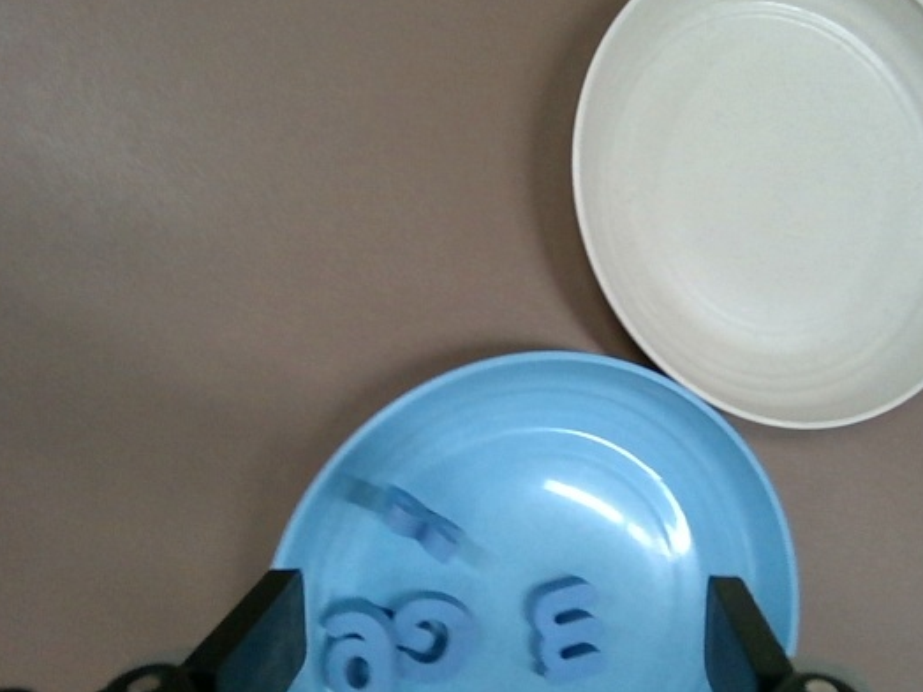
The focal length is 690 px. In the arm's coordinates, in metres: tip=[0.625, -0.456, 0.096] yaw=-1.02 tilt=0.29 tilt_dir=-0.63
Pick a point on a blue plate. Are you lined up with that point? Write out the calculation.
Blue plate: pixel (553, 500)
Going straight down, the gripper lands at: (455, 522)
Gap right in the picture: about 0.039 m
Gap up in the picture: about 0.006 m
Picture right, in the arm's axes = (cos(yaw), sin(yaw)) = (cos(-1.02), sin(-1.02)) = (0.523, -0.852)
Picture up, in the arm's axes = (-sin(yaw), cos(yaw)) = (0.852, 0.523)
Move = gap right * picture right + gap up * picture up = 0.039 * (0.523, -0.852) + 0.006 * (0.852, 0.523) = (0.026, -0.030) m
Goal = tip + move = (0.625, -0.456) + (0.026, -0.030) = (0.651, -0.486) m
Length of the move = sqrt(0.026^2 + (-0.030)^2) = 0.040 m
Lined up (within 0.02 m)? 0.040 >= 0.02, so no
